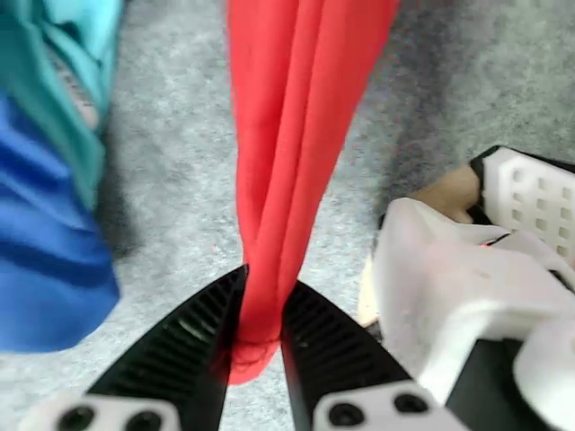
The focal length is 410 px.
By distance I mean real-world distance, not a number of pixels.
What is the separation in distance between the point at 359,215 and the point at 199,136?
0.08m

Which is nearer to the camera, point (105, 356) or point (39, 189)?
point (39, 189)

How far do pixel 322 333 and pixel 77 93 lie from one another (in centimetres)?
13.2

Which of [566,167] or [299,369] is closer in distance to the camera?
[299,369]

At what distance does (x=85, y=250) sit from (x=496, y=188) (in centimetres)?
18.1

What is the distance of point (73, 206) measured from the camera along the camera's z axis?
0.16m

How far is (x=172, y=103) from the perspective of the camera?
0.18 m

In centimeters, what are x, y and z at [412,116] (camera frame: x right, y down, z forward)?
(5.8, -4.1, 17.6)

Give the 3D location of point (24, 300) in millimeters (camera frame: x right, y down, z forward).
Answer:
(-94, 34, 153)

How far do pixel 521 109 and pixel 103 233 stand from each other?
0.20 metres

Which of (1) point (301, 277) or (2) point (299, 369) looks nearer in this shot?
(2) point (299, 369)

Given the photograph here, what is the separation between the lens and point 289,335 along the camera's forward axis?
10.1cm

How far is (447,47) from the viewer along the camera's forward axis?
16.7 cm

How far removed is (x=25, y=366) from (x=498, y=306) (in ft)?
0.91

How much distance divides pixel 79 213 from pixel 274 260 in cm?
9.4

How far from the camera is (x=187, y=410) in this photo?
7.6 centimetres

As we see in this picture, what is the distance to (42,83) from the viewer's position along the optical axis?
0.15 m

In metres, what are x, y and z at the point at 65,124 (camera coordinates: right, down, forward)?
(-0.082, -0.033, 0.159)

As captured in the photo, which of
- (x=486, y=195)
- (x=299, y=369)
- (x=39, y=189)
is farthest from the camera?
(x=486, y=195)

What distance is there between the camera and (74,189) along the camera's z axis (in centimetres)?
16.0

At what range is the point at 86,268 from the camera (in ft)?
0.56

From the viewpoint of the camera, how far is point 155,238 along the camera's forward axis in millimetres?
209

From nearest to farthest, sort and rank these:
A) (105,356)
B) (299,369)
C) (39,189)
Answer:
(299,369)
(39,189)
(105,356)
